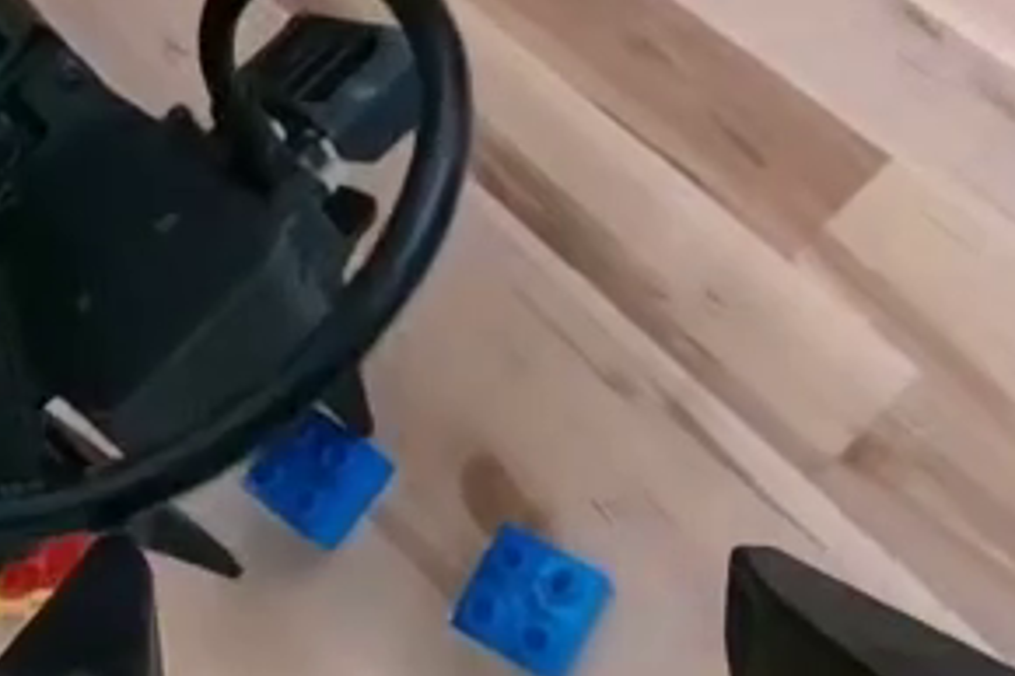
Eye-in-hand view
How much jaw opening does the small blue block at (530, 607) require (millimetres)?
33 mm

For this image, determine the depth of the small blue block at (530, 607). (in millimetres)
299 mm

